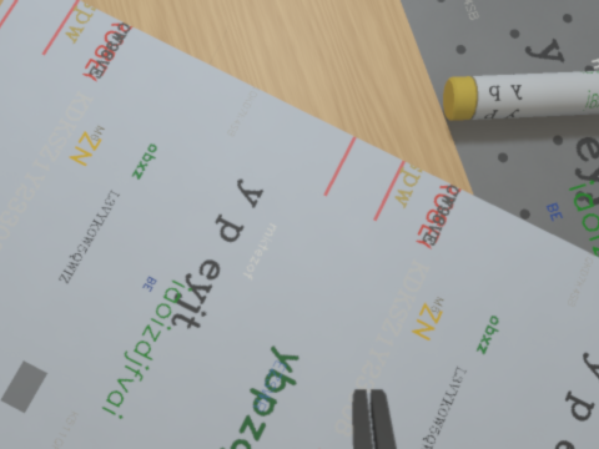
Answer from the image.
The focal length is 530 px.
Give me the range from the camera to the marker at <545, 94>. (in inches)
In this image, the depth of the marker at <545, 94> is roughly 7.9 in.

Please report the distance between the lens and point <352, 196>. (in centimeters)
The depth of point <352, 196> is 21.1 cm.

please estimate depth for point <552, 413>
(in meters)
Along the camera's viewing axis, point <552, 413> is 0.198 m out.

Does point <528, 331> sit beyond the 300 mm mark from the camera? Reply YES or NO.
NO

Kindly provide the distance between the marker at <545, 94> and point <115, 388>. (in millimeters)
Straight-line distance, the marker at <545, 94> to point <115, 388>: 196 mm.

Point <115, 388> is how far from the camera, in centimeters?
The range from the camera to point <115, 388> is 19.9 cm.

